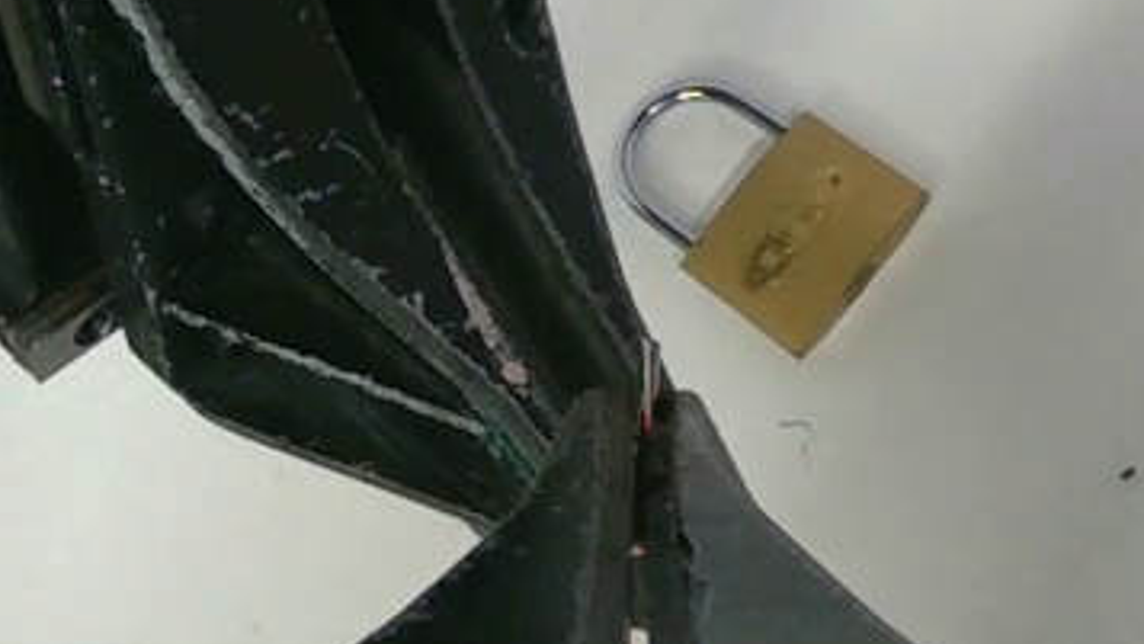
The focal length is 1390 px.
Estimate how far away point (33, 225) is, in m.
0.185
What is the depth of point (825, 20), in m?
0.481
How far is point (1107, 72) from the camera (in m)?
0.449
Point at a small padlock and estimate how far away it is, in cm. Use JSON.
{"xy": [799, 238], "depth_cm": 44.5}
